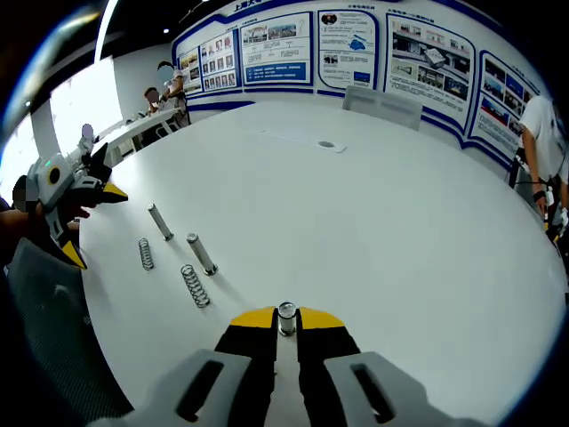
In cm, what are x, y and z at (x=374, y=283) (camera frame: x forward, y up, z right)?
(17.9, -6.8, 9.4)

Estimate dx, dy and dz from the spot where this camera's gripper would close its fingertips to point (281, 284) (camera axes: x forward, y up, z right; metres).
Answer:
(0.059, -0.004, -0.011)

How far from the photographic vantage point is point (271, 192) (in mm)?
297

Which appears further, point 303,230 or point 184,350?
point 303,230

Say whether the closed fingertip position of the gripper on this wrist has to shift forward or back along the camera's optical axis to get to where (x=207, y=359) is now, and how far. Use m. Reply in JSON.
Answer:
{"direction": "back", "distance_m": 0.076}

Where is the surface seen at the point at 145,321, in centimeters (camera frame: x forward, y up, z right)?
(14.0, -11.3, -15.8)

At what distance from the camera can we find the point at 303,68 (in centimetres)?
166.8

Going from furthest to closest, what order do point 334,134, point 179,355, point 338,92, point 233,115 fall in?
point 338,92, point 233,115, point 334,134, point 179,355

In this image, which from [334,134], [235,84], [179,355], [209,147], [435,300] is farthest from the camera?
[235,84]

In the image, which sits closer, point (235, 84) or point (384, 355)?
point (384, 355)

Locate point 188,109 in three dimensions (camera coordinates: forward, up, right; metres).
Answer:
(3.292, 2.491, -2.240)

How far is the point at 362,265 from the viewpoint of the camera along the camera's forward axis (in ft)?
0.646

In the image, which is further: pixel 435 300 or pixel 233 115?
pixel 233 115

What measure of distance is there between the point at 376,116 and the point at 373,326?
959 millimetres

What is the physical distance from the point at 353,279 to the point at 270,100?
2679 mm

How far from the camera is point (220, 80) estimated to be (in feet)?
7.858

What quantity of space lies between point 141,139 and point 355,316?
2.850 m

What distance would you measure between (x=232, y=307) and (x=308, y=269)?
8.9 cm

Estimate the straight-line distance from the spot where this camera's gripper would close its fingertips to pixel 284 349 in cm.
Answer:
5.3

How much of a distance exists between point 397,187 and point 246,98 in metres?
2.867

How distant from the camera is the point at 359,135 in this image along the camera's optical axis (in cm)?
51.6

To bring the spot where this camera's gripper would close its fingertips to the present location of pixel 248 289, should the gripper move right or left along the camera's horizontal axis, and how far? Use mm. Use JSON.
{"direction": "left", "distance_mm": 44}

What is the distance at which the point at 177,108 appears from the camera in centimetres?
161.1

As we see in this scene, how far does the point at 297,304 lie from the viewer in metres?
0.167

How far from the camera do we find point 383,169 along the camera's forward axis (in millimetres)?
359

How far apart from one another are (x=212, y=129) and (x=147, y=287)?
0.614 metres

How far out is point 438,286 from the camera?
0.165 metres
